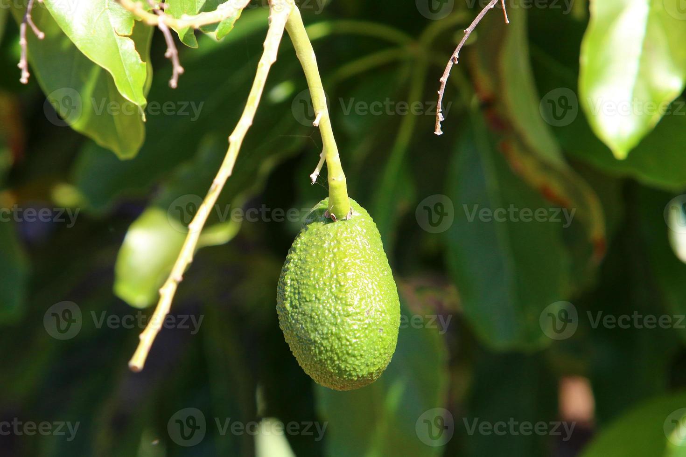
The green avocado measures 5.9 centimetres across.
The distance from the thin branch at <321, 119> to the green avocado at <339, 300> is 8.8 centimetres.
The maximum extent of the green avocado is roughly 9.3 centimetres.
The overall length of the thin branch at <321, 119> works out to 10.0 centimetres.
